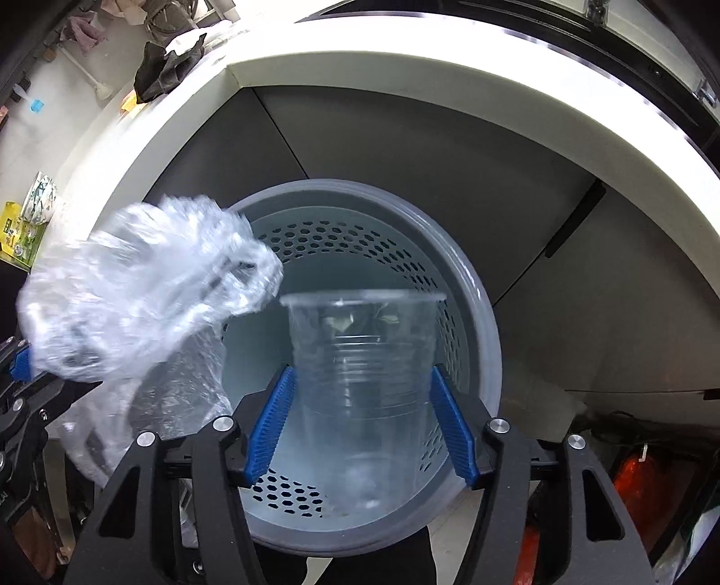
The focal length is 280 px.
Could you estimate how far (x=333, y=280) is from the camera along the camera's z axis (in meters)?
0.314

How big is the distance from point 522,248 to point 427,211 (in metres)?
0.122

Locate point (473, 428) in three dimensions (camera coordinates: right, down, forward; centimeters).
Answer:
(3.5, 3.8, 7.6)

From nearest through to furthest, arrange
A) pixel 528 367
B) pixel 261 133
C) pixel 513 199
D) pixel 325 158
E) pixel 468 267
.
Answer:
pixel 468 267
pixel 513 199
pixel 261 133
pixel 325 158
pixel 528 367

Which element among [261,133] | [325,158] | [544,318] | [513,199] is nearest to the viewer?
[513,199]

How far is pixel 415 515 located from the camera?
0.397 feet

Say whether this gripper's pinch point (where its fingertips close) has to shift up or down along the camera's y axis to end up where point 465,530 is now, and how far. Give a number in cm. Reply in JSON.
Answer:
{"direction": "down", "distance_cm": 70.7}

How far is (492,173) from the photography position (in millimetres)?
194

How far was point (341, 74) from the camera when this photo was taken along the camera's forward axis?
151 millimetres

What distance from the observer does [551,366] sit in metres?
0.531

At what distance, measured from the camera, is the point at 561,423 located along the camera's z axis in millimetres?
646

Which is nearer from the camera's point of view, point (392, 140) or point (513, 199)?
point (513, 199)

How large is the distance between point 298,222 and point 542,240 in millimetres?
231

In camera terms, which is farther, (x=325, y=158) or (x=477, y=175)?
(x=325, y=158)

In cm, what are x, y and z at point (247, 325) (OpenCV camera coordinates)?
(-13.0, 2.1, 29.7)

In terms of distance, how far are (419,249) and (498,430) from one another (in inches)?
4.96

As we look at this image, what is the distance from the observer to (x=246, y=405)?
8.7 cm

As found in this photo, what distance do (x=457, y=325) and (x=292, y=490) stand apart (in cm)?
19.7

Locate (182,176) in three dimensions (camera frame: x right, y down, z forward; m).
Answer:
(-0.188, -0.138, 0.222)

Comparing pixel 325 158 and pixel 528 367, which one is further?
pixel 528 367

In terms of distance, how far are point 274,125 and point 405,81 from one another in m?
0.229

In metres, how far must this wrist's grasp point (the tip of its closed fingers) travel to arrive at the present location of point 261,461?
0.067

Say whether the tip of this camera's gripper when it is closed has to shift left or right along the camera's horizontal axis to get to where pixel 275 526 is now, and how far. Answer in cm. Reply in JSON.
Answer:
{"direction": "left", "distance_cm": 6.2}

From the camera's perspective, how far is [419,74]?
124mm

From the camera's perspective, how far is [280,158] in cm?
33.5

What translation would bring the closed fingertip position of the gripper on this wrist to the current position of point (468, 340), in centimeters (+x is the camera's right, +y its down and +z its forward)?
(6.0, -1.7, 1.9)

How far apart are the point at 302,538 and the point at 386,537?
0.058 m
